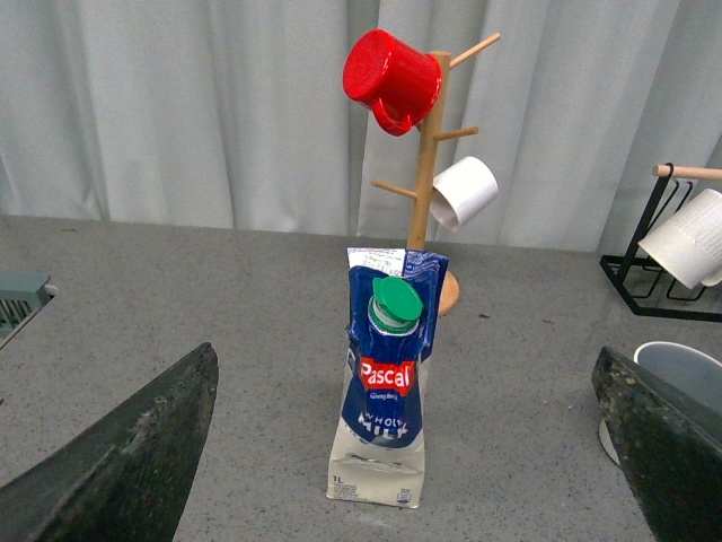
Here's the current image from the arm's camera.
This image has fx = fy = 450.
the cup at column 392, row 78 width (real) - 9.2 cm
